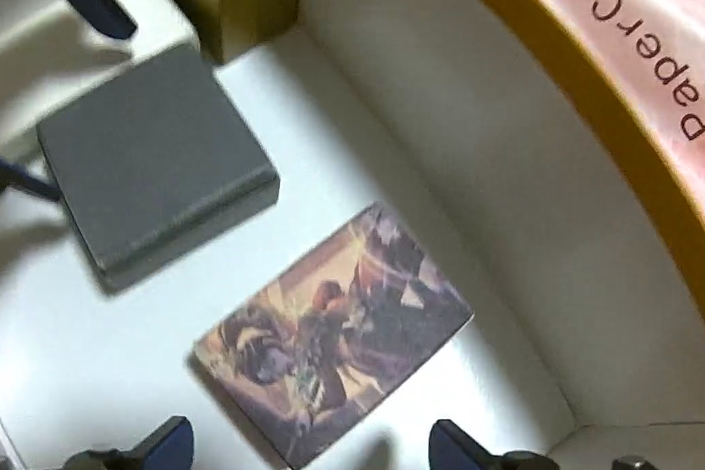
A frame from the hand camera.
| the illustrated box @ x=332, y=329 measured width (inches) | 2.2 |
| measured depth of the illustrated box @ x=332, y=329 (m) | 0.174 |
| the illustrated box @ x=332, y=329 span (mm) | 87 |
